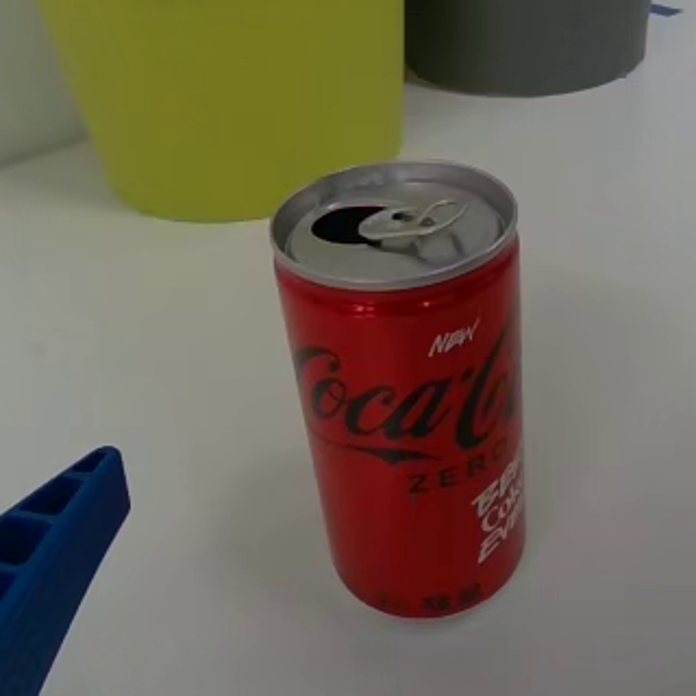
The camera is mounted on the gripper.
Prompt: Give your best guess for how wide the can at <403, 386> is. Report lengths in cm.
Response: Looks like 4.9 cm.

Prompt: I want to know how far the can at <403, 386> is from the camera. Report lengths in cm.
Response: Somewhere near 17.0 cm.

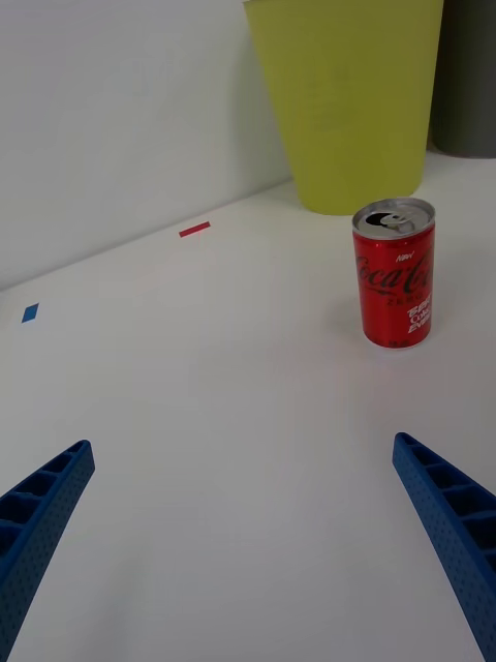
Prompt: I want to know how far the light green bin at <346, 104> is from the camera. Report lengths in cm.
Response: Somewhere near 40.0 cm.

